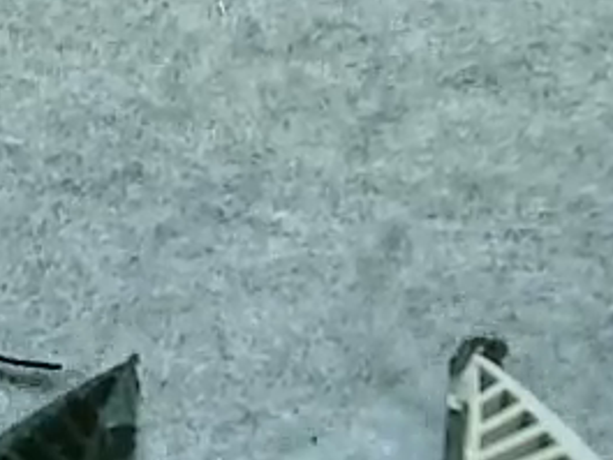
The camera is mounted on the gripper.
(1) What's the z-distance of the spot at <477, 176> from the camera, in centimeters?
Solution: Roughly 20.4 centimeters
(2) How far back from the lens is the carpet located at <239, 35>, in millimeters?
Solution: Roughly 213 millimeters
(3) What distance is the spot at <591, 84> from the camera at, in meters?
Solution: Roughly 0.210 meters
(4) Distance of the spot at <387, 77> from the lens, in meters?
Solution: Roughly 0.210 meters
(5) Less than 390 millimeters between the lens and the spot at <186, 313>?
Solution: Yes
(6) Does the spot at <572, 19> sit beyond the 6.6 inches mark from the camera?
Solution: Yes
